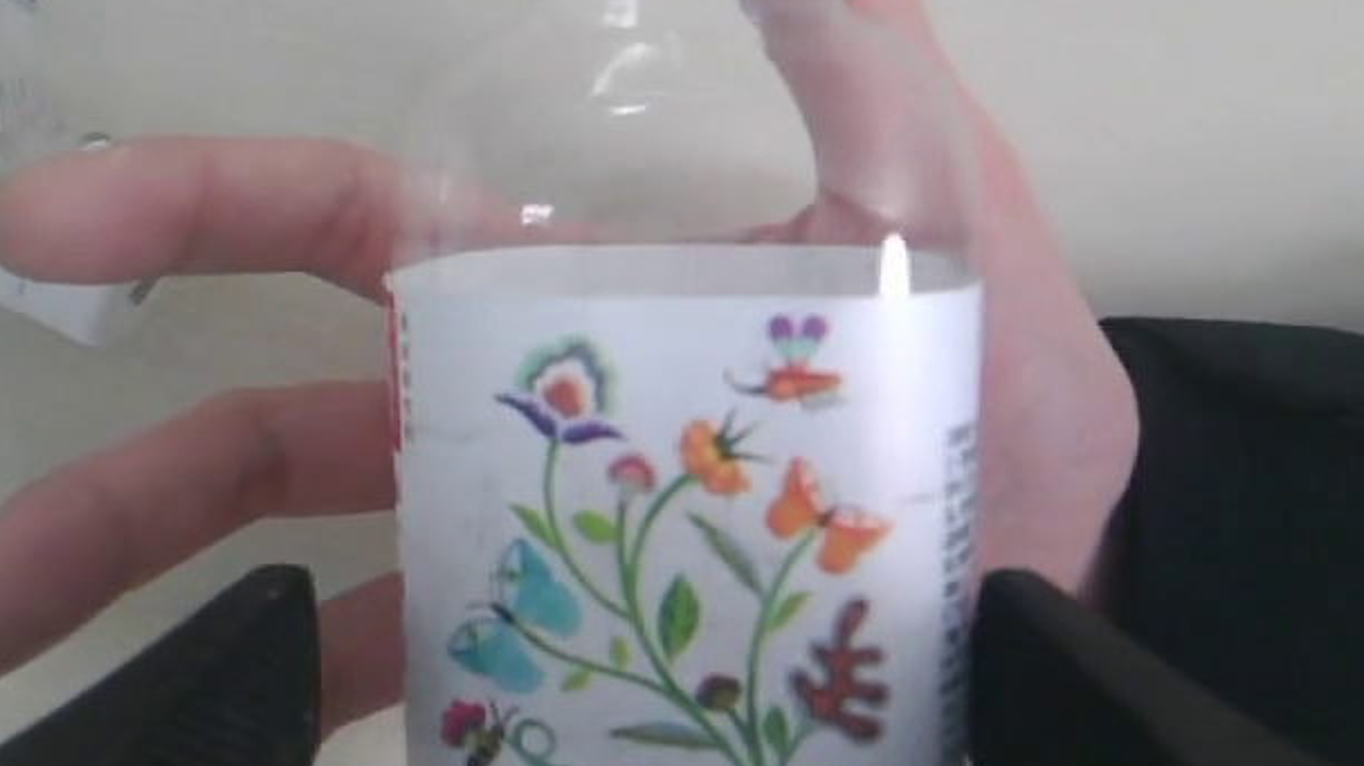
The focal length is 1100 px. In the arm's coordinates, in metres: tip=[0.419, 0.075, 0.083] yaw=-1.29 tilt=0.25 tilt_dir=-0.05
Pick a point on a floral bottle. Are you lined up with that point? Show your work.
Floral bottle: pixel (686, 299)
Going straight down, the gripper lands at: (636, 634)
Error right in the picture ≈ 0.001 m
Error up in the picture ≈ 0.038 m
Picture right, in the arm's axes = (cos(yaw), sin(yaw)) = (cos(-1.29), sin(-1.29)) = (0.277, -0.961)
Picture up, in the arm's axes = (-sin(yaw), cos(yaw)) = (0.961, 0.277)
Move = error right × picture right + error up × picture up = 0.001 × (0.277, -0.961) + 0.038 × (0.961, 0.277) = (0.037, 0.010) m
Target = tip + move = (0.419, 0.075) + (0.037, 0.010) = (0.456, 0.085) m
Distance to move = √(0.037² + 0.010²) = 0.038 m
Lined up (within 0.02 m)? 0.038 ≥ 0.02, so no
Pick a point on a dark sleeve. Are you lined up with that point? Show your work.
Dark sleeve: pixel (1241, 520)
Going straight down, the gripper lands at: (636, 634)
Error right in the picture ≈ 0.086 m
Error up in the picture ≈ 0.004 m
Picture right, in the arm's axes = (cos(yaw), sin(yaw)) = (cos(-1.29), sin(-1.29)) = (0.277, -0.961)
Picture up, in the arm's axes = (-sin(yaw), cos(yaw)) = (0.961, 0.277)
Move = error right × picture right + error up × picture up = 0.086 × (0.277, -0.961) + 0.004 × (0.961, 0.277) = (0.028, -0.082) m
Target = tip + move = (0.419, 0.075) + (0.028, -0.082) = (0.447, -0.007) m
Distance to move = √(0.028² + (-0.082)²) = 0.087 m
Lined up (within 0.02 m)? 0.087 ≥ 0.02, so no
